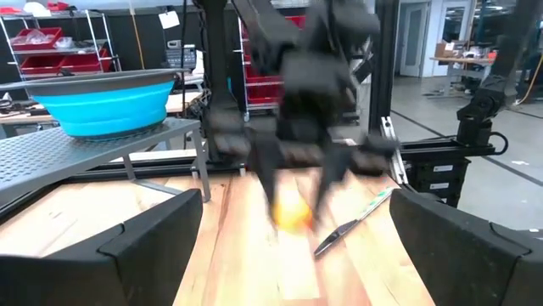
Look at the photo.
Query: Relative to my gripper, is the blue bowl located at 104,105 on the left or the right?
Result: For the blue bowl located at 104,105, it's left.
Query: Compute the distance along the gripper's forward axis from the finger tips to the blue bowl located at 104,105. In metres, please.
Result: Approx. 0.244 m.
